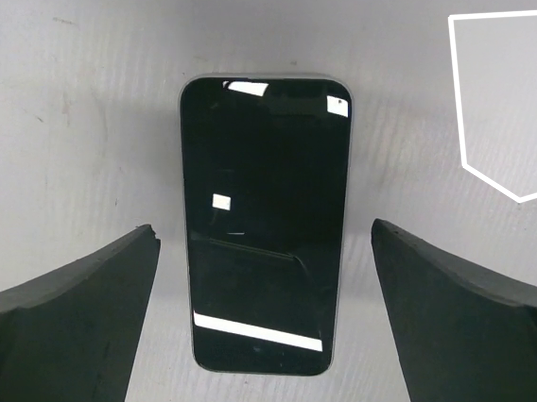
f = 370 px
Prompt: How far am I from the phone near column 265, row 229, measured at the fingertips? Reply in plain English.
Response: I'd put it at 1.8 cm.

